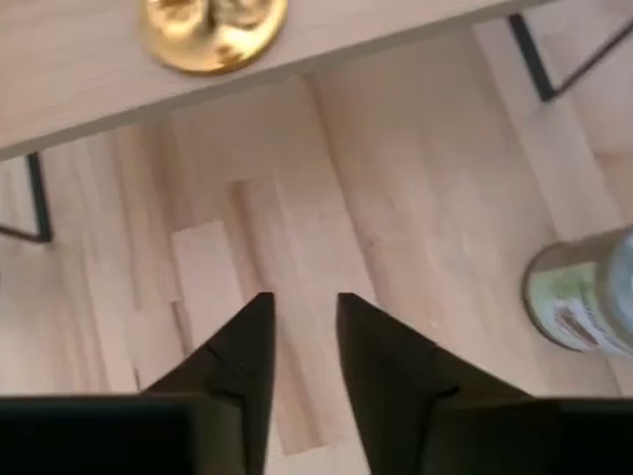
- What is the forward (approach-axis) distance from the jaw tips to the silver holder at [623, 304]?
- about 9.6 cm
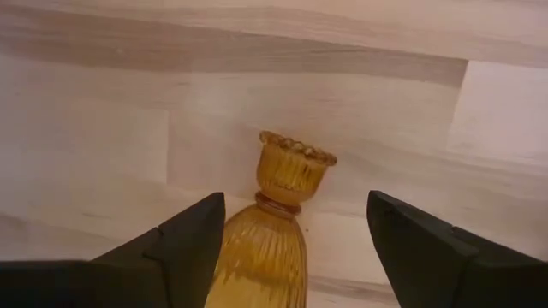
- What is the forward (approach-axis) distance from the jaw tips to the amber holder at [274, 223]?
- about 2.1 cm
